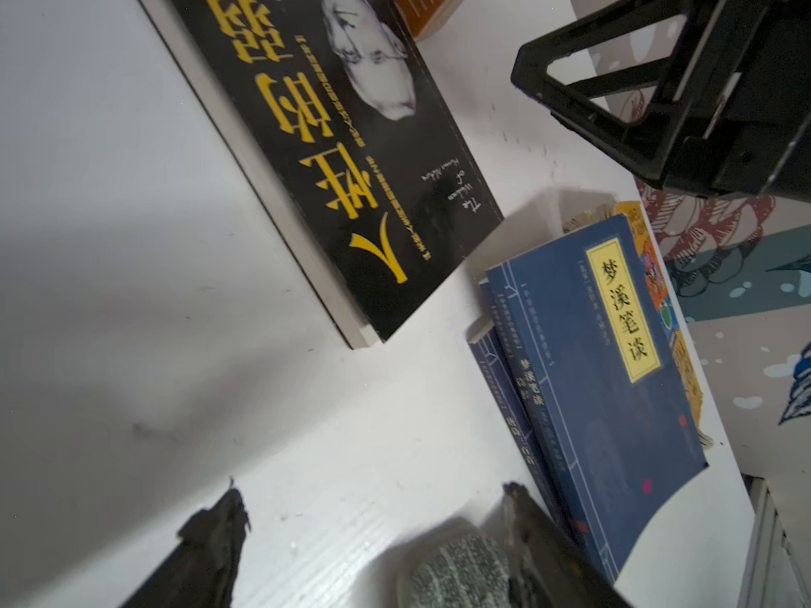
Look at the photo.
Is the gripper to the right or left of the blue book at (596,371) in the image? left
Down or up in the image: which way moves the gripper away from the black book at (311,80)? down
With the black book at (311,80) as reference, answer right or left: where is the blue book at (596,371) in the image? right
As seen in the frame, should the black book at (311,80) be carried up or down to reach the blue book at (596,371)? down
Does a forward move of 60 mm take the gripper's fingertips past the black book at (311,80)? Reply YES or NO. NO.
